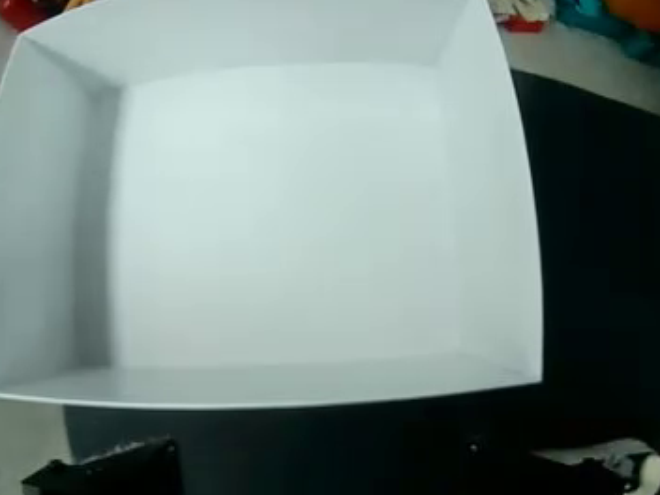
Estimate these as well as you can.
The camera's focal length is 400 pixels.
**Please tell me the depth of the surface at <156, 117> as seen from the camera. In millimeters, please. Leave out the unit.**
363

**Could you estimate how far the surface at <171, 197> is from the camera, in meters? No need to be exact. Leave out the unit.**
0.35

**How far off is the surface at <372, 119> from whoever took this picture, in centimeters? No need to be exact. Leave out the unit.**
37

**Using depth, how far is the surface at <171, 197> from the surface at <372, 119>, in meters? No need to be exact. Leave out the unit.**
0.20

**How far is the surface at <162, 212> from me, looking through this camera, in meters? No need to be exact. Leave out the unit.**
0.35

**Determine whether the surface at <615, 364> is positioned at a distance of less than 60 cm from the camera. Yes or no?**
yes

